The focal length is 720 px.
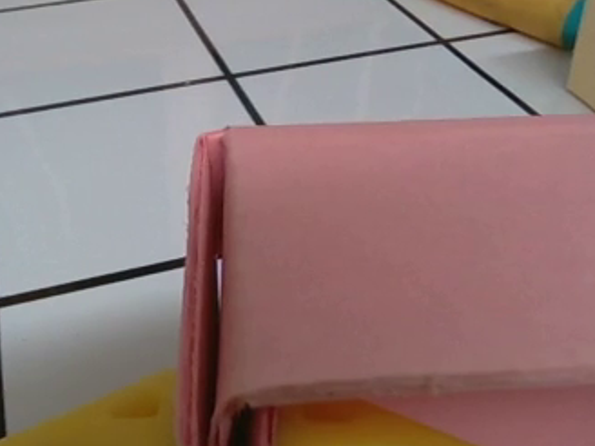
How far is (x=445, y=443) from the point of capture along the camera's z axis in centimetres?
7.6

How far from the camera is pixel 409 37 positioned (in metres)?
0.324

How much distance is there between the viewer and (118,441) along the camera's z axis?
0.073 m

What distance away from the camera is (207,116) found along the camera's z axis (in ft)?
0.873

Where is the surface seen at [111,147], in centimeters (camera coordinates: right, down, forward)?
(-6.6, -2.7, 24.8)

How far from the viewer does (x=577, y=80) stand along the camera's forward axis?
28.2cm

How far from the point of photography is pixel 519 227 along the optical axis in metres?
0.071

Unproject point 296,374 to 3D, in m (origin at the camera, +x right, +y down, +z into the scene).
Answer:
(0.000, 0.012, 0.057)

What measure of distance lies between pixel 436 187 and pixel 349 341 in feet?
0.076

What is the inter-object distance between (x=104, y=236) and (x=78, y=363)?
47 mm

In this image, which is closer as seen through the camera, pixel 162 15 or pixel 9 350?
pixel 9 350

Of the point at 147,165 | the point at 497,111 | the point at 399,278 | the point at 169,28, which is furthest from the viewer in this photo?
the point at 169,28

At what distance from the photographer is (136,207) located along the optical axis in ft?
0.736

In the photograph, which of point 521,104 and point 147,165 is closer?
point 147,165

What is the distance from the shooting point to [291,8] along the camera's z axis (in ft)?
1.131

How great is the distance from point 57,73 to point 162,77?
4.5 cm
